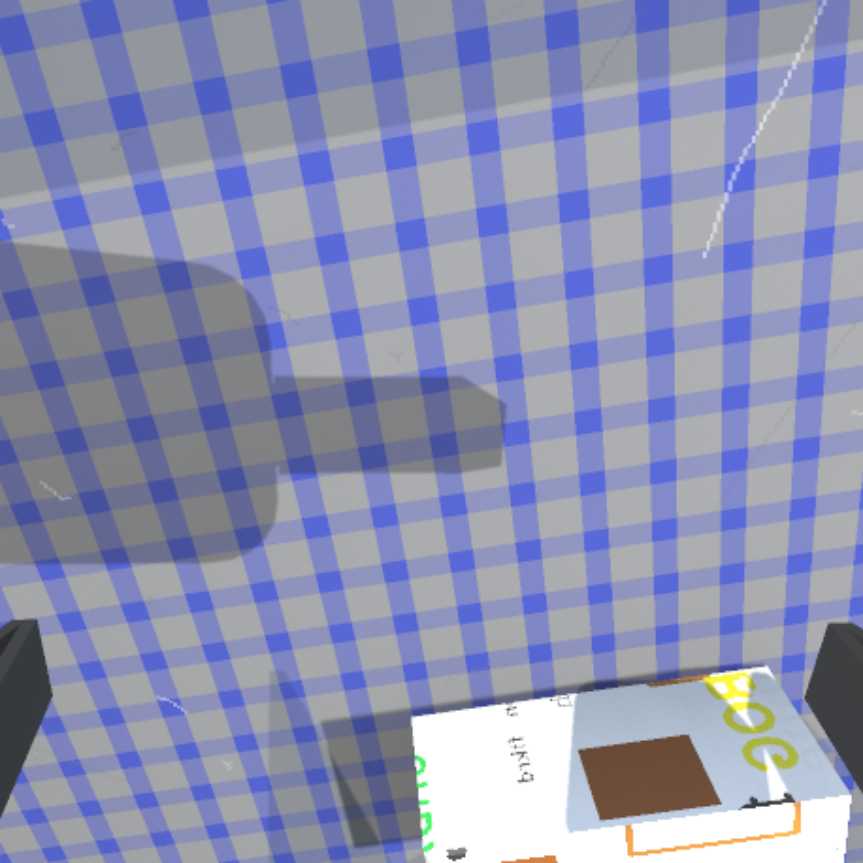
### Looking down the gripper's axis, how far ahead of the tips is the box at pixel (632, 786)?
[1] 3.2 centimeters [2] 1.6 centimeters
[1] 3.2 centimeters

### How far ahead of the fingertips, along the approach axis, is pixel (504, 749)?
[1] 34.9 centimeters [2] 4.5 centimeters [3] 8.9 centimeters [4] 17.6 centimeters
[2] 4.5 centimeters

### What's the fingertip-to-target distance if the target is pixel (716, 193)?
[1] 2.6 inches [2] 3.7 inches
[2] 3.7 inches

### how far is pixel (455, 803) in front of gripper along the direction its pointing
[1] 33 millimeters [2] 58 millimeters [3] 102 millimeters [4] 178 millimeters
[1] 33 millimeters

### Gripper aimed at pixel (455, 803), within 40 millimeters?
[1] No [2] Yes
[1] No

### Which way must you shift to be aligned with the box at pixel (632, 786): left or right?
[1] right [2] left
[1] right

